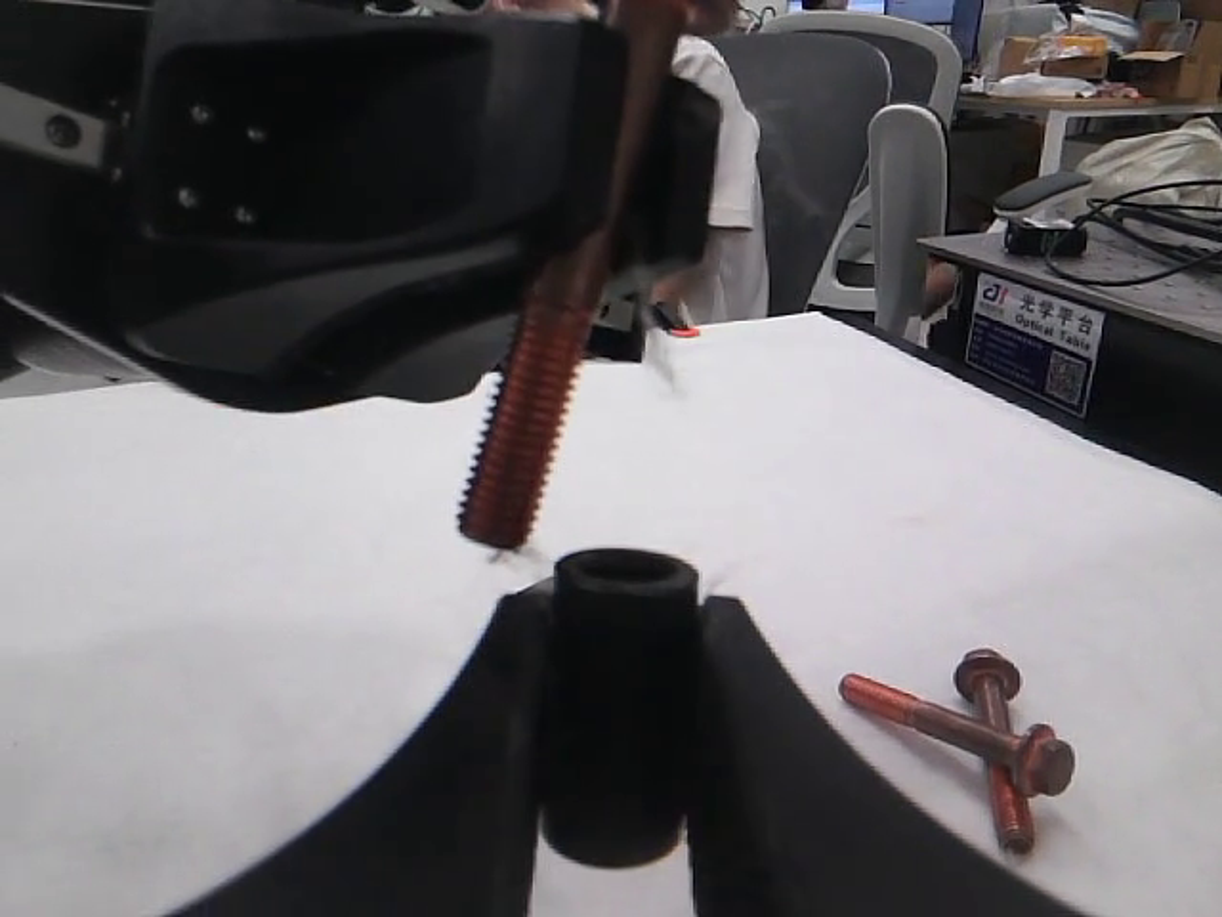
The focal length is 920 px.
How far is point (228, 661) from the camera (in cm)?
32.9
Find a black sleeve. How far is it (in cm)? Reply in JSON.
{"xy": [625, 726], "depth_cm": 10.1}
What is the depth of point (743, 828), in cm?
7.0
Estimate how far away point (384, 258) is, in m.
0.106
